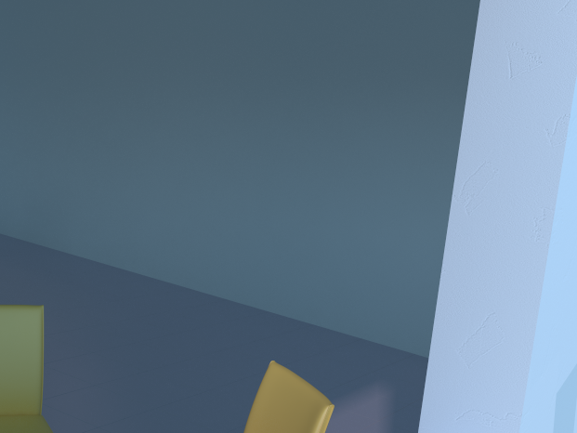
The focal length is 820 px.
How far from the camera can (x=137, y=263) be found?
21.8 feet

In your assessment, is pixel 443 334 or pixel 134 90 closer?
pixel 443 334

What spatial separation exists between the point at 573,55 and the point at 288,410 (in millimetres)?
1126

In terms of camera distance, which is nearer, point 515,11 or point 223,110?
point 515,11

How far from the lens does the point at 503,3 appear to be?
156cm

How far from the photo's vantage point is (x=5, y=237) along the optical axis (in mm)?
7547

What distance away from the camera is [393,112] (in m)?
5.35

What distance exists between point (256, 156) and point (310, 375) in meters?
1.95

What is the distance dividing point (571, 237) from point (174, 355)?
10.6 feet

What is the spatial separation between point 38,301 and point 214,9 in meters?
2.52

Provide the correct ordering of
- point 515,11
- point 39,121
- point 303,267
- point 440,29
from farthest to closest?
point 39,121 → point 303,267 → point 440,29 → point 515,11

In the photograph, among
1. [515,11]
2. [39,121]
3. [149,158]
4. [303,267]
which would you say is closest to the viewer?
[515,11]

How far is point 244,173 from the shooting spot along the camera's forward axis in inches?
235

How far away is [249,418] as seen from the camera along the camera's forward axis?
2242 mm

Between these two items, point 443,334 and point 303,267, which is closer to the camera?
point 443,334

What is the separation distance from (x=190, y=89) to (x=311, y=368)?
2600mm

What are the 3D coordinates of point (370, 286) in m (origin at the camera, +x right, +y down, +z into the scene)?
(0.53, 0.46, 5.36)

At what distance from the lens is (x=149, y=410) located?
369 cm

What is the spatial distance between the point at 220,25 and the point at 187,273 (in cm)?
189

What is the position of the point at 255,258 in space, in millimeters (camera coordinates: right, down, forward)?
(-241, 305, 5925)

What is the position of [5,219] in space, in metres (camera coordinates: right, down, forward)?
(-2.65, 0.03, 7.66)

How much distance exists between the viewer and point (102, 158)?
270 inches

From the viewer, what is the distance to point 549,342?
1646mm
